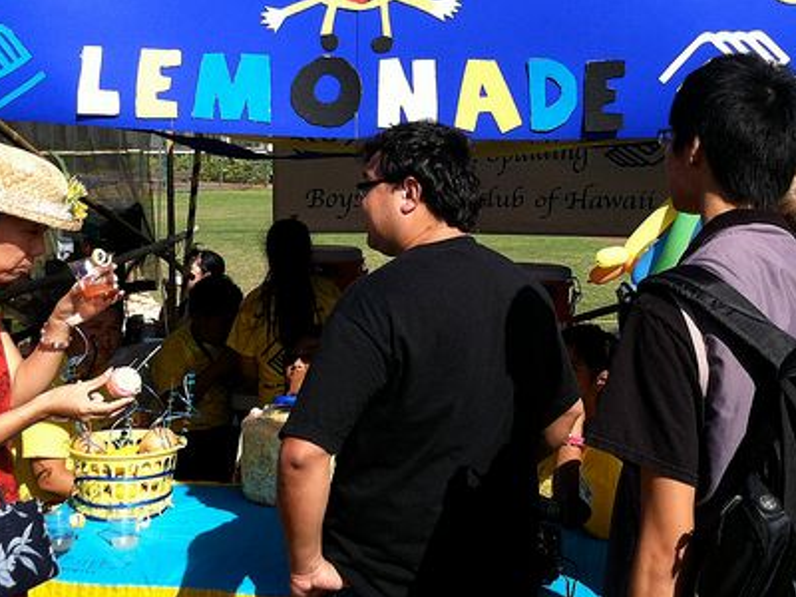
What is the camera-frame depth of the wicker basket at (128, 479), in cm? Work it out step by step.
Opposite edges: (71, 447), (184, 446)
Physical size across the view ~ 33.3 cm
Apparent size = sqrt((184 - 71)**2 + (447 - 446)**2) = 113 px
Focal length ~ 1040 px
Depth = focal length * physical size / apparent size = 1040 * 33.3 / 113 = 306.5 cm
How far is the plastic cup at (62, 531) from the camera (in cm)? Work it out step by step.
Opposite edges: (55, 505), (64, 555)
Physical size across the view ~ 15.0 cm
Apparent size = sqrt((64 - 55)**2 + (555 - 505)**2) = 51 px
Depth = focal length * physical size / apparent size = 1040 * 15.0 / 51 = 305.9 cm
